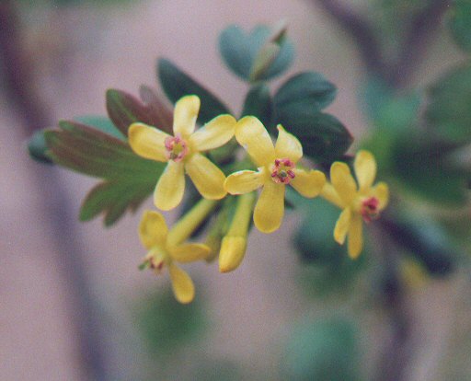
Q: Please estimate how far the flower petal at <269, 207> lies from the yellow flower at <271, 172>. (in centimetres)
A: 0.5cm
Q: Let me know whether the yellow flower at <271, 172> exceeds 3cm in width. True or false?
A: False
